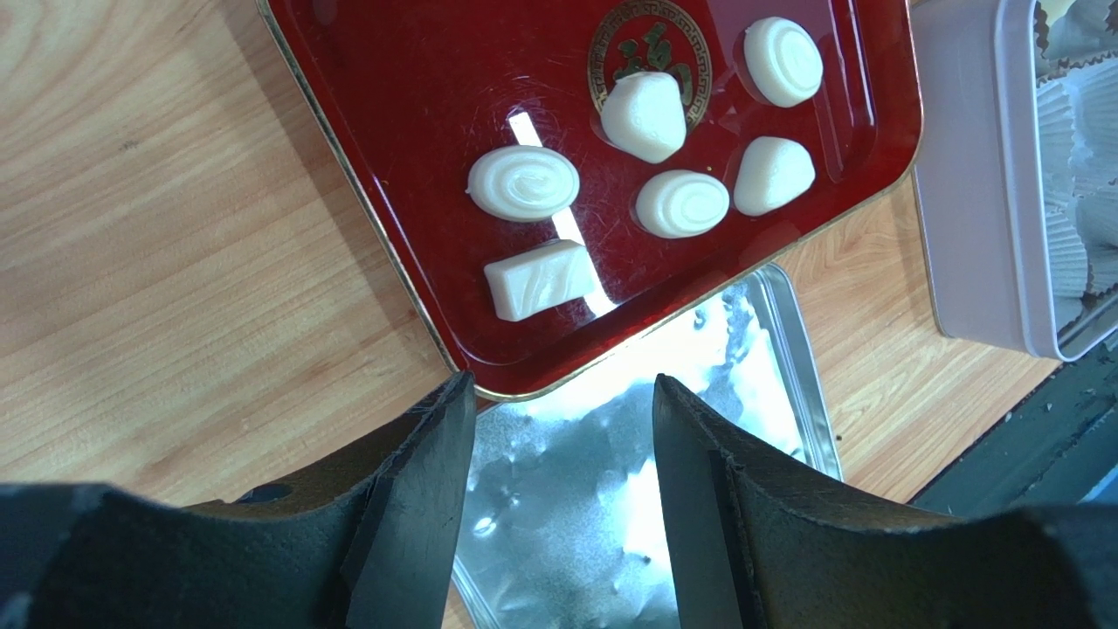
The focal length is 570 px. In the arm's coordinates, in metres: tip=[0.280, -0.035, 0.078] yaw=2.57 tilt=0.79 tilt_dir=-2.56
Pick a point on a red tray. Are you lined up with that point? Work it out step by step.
Red tray: at (394, 105)
Where the gripper would land, going straight down: (496, 341)
Offset right in the image ~ -0.034 m
Offset up in the image ~ 0.082 m
Image right, in the arm's axes = (cos(yaw), sin(yaw)) = (cos(2.57), sin(2.57)) = (-0.841, 0.541)
Image up, in the arm's axes = (-sin(yaw), cos(yaw)) = (-0.541, -0.841)
Move = offset right * image right + offset up * image up = -0.034 * (-0.841, 0.541) + 0.082 * (-0.541, -0.841) = (-0.016, -0.087) m
New position = tip + move = (0.280, -0.035) + (-0.016, -0.087) = (0.264, -0.122) m
Distance to move = sqrt((-0.016)**2 + (-0.087)**2) = 0.088 m
Lined up (within 0.02 m)? 0.088 >= 0.02, so no
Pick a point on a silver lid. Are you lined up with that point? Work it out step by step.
Silver lid: at (630, 511)
Where the gripper would land, going straight down: (496, 341)
Offset right in the image ~ 0.062 m
Offset up in the image ~ -0.083 m
Image right, in the arm's axes = (cos(yaw), sin(yaw)) = (cos(2.57), sin(2.57)) = (-0.841, 0.541)
Image up, in the arm's axes = (-sin(yaw), cos(yaw)) = (-0.541, -0.841)
Move = offset right * image right + offset up * image up = 0.062 * (-0.841, 0.541) + (-0.083) * (-0.541, -0.841) = (-0.007, 0.103) m
New position = tip + move = (0.280, -0.035) + (-0.007, 0.103) = (0.273, 0.068) m
Distance to move = sqrt((-0.007)**2 + 0.103**2) = 0.103 m
Lined up (within 0.02 m)? 0.103 >= 0.02, so no
